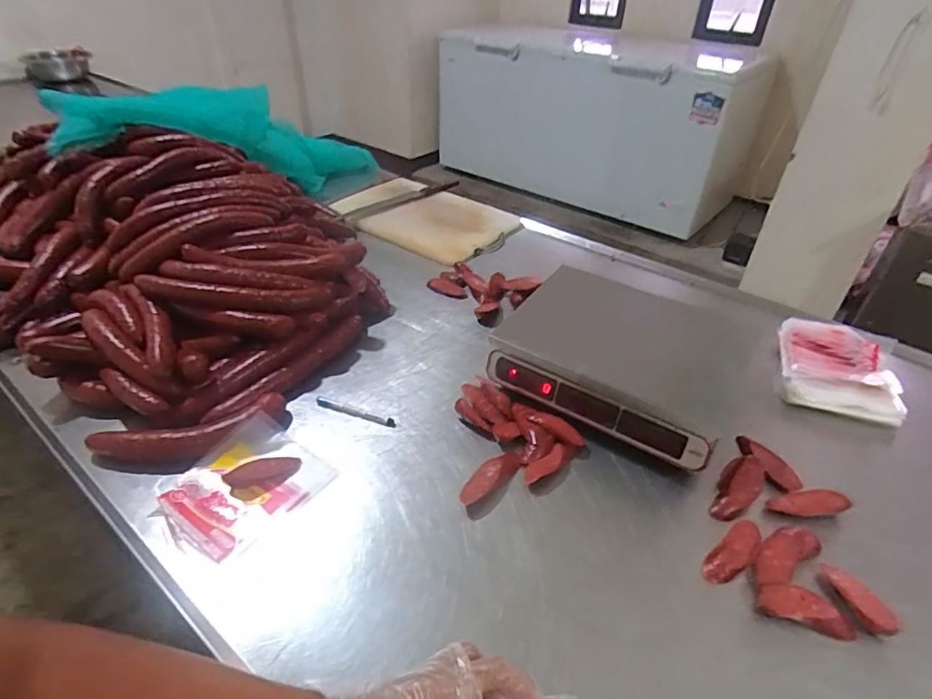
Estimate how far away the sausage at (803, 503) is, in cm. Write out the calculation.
Edges: (765, 506), (850, 500)
Real size ≈ 11.5 cm
Apparent size = √((850 - 765)² + (506 - 500)²) = 85 px
Focal length ≈ 520 px
Distance from the camera = focal length · real size / apparent size = 520 · 11.5 / 85 = 70.4 cm
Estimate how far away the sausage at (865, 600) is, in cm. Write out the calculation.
Edges: (823, 564), (894, 635)
Real size ≈ 11.4 cm
Apparent size = √((894 - 823)² + (635 - 564)²) = 100 px
Distance from the camera = focal length · real size / apparent size = 520 · 11.4 / 100 = 59.3 cm
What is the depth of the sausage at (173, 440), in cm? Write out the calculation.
Edges: (87, 449), (286, 404)
Real size ≈ 29.3 cm
Apparent size = √((286 - 87)² + (449 - 404)²) = 204 px
Distance from the camera = focal length · real size / apparent size = 520 · 29.3 / 204 = 74.7 cm
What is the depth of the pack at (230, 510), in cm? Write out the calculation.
Edges: (169, 540), (324, 461)
Real size ≈ 23.4 cm
Apparent size = √((324 - 169)² + (540 - 461)²) = 174 px
Distance from the camera = focal length · real size / apparent size = 520 · 23.4 / 174 = 69.9 cm
